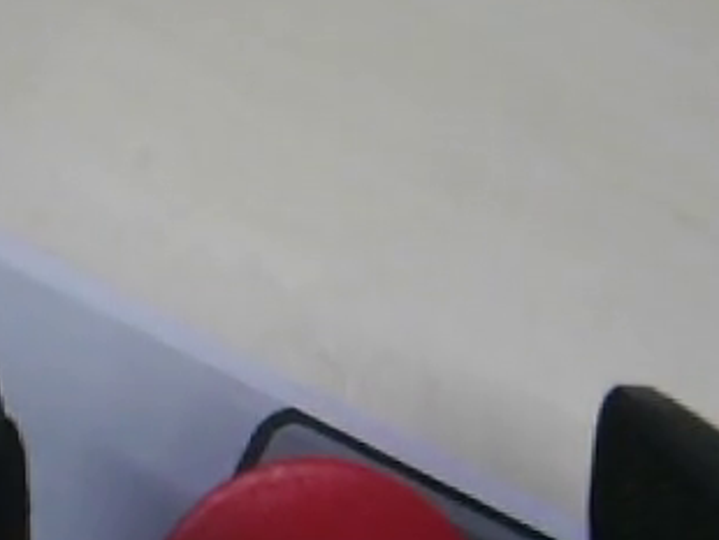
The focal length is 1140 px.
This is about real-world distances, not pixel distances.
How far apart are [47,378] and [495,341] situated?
65 millimetres

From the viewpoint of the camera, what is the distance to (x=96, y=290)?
0.168 meters

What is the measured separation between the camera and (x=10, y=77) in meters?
0.176

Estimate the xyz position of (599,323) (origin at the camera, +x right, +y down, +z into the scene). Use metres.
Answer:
(0.034, 0.007, 0.165)

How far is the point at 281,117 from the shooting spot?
0.174 metres

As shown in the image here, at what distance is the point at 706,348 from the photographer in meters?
0.164

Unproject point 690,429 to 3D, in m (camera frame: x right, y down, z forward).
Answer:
(0.030, 0.014, 0.108)

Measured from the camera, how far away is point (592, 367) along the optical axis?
164mm

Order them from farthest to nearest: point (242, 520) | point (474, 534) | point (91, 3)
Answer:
1. point (91, 3)
2. point (474, 534)
3. point (242, 520)

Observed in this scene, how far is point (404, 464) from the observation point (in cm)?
16.1

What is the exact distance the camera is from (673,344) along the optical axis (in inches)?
6.48

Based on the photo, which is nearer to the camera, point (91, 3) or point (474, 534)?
point (474, 534)

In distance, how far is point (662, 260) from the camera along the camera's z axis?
16.7 cm

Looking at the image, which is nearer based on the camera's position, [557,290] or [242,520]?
[242,520]

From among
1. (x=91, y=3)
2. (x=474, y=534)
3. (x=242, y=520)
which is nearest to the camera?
(x=242, y=520)

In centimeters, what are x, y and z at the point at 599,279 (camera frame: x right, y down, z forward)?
(3.4, 0.1, 16.7)

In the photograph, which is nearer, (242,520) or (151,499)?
(242,520)

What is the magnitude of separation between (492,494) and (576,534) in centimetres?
1.2

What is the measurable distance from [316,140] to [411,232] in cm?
2.0

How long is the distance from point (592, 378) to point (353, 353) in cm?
3.3

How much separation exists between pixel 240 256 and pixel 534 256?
0.140 feet

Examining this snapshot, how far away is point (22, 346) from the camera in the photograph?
16.6 cm

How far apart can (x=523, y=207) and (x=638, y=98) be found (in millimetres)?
24
